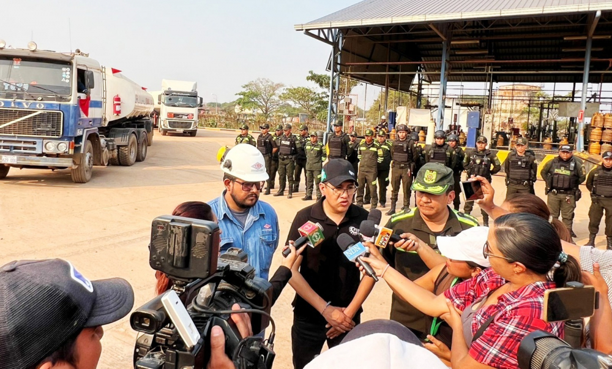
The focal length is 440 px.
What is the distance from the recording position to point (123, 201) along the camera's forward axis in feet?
30.1

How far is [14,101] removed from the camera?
30.6ft

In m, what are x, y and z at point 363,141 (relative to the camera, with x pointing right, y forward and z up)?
(1.39, 10.81, 1.04)

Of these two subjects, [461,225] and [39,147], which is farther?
[39,147]

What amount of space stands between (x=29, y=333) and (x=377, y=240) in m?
1.69

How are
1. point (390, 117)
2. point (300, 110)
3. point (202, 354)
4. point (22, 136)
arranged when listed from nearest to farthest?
1. point (202, 354)
2. point (22, 136)
3. point (390, 117)
4. point (300, 110)

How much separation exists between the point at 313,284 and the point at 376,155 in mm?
7901

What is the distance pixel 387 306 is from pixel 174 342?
393 centimetres

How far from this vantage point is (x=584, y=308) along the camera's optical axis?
132 centimetres

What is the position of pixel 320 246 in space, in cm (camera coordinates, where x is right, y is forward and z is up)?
(9, 279, -39)

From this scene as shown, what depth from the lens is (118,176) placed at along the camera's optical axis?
474 inches

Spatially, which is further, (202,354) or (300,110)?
(300,110)

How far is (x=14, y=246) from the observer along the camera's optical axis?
600 centimetres

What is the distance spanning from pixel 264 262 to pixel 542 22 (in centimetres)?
1767

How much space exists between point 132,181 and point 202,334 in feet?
36.2

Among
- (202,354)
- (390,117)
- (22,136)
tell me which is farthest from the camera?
(390,117)

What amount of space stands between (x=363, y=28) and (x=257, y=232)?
18.1 meters

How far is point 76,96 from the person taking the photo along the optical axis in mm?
9750

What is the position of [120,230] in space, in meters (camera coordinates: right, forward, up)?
(-2.99, 7.17, -0.74)

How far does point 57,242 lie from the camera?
629 cm

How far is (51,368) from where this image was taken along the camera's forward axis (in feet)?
3.73

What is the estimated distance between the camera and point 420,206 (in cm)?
290

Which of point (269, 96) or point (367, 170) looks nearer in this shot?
point (367, 170)
